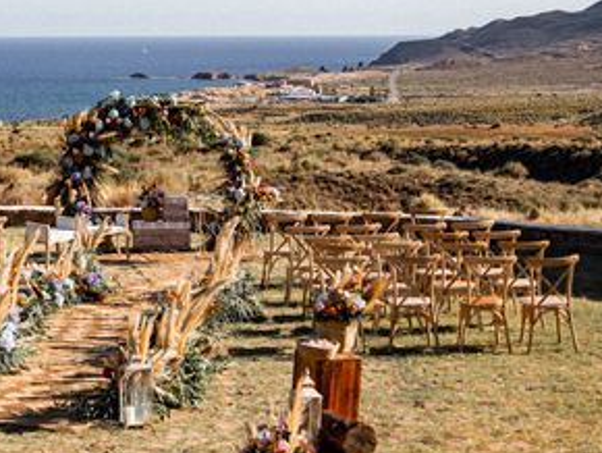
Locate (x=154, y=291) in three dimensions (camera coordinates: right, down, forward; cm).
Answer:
(-175, 78, 1501)

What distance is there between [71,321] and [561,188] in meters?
26.0

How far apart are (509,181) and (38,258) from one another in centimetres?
2266

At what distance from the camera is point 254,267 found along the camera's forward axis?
17633 millimetres

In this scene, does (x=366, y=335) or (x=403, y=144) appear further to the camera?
(x=403, y=144)

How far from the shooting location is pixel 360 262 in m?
13.6

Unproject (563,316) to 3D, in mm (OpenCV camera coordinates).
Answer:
(2973, 1016, 14903)

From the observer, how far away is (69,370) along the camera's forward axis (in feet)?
36.1

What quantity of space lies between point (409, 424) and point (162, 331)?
6.77 ft

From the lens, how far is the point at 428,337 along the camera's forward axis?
43.4 feet

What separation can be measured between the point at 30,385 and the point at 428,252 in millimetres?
5013

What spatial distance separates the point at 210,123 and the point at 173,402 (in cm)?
934

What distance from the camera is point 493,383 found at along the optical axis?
444 inches

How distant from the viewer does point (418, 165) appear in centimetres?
4115

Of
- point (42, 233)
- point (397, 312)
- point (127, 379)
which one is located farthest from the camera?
point (42, 233)

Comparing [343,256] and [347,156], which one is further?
[347,156]

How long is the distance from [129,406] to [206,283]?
3766 mm

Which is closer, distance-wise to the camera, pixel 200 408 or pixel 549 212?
pixel 200 408

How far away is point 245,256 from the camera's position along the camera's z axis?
60.7 ft

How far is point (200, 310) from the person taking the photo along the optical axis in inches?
428

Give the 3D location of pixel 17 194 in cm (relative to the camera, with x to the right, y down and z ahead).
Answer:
(-551, -61, 2411)

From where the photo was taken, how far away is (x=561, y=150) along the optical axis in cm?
4376

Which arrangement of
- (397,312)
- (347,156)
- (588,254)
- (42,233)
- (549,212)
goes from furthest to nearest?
1. (347,156)
2. (549,212)
3. (588,254)
4. (42,233)
5. (397,312)
